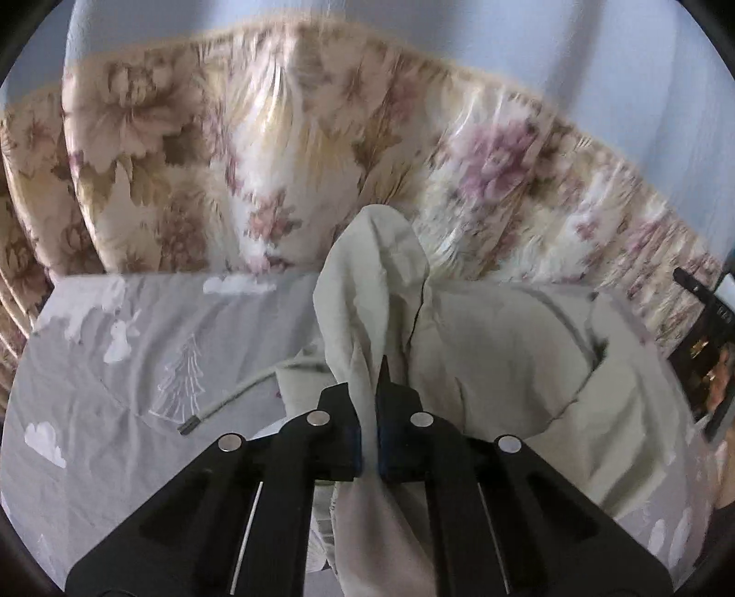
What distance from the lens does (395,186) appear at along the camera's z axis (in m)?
0.369

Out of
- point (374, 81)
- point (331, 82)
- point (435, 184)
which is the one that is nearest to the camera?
point (331, 82)

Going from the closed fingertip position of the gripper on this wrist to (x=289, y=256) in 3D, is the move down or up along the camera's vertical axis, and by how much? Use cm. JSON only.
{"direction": "up", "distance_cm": 7.4}

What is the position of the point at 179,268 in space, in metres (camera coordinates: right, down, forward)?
(-0.268, -0.037, 0.341)

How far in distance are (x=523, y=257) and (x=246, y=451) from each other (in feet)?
1.745

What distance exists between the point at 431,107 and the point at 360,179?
0.432 ft

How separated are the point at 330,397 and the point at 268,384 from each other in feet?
0.435

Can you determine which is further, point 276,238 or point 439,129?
point 439,129

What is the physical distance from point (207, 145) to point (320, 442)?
32.0cm

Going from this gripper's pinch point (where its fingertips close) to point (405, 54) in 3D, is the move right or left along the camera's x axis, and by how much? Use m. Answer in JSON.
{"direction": "right", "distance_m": 0.039}

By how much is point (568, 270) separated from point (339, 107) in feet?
1.542

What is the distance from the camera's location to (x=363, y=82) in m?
0.200

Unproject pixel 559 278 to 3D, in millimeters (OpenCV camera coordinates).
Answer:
(362, -30, 448)

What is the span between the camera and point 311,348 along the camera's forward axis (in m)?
0.231

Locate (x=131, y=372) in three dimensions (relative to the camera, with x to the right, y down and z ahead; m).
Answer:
(-0.202, 0.066, 0.173)

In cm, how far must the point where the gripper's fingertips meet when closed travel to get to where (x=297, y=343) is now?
12.1

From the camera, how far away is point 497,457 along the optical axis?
61 mm

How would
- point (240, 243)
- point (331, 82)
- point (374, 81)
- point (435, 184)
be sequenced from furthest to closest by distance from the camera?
point (435, 184) > point (240, 243) > point (374, 81) > point (331, 82)

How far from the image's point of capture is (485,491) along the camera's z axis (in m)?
0.060

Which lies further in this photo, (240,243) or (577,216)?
(577,216)

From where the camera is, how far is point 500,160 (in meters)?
0.282

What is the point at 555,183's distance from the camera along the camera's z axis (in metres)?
0.370

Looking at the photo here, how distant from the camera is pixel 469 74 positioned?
0.235 meters

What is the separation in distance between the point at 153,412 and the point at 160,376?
0.032 meters

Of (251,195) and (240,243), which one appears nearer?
(251,195)

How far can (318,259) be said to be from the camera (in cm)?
30.8

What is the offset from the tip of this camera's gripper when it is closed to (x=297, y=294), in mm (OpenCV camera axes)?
(-68, -36, 144)
